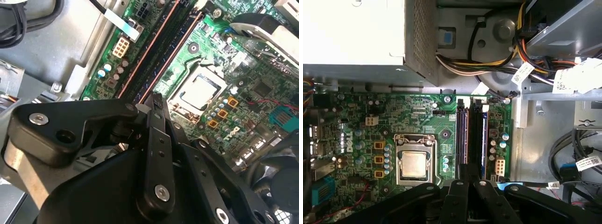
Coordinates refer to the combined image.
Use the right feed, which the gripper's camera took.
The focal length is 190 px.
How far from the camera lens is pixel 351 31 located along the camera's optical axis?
0.082 m

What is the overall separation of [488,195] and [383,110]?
0.173 metres

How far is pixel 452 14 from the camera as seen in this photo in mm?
227

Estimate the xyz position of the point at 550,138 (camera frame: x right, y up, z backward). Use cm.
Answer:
(13.0, -3.3, -24.5)

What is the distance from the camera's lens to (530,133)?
0.245m

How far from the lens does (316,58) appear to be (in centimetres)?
8.3

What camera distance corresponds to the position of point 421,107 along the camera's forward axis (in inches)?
8.97

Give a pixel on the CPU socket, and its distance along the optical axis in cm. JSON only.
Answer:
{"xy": [414, 164], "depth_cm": 22.8}

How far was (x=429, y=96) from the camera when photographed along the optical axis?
227 mm

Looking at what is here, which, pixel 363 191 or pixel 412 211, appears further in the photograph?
pixel 363 191

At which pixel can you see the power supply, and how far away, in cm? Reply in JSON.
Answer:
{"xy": [354, 32], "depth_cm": 8.2}

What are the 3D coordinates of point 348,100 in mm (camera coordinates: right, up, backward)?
(-130, 17, -229)

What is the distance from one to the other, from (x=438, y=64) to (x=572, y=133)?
0.184m

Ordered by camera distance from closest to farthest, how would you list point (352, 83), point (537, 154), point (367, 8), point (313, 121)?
1. point (367, 8)
2. point (313, 121)
3. point (352, 83)
4. point (537, 154)

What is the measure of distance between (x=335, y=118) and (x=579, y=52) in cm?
29.3

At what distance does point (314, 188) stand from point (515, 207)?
0.221 metres

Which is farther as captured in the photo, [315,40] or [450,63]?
[450,63]

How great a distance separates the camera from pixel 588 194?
23.5 centimetres

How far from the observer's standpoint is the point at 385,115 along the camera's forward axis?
0.752 ft
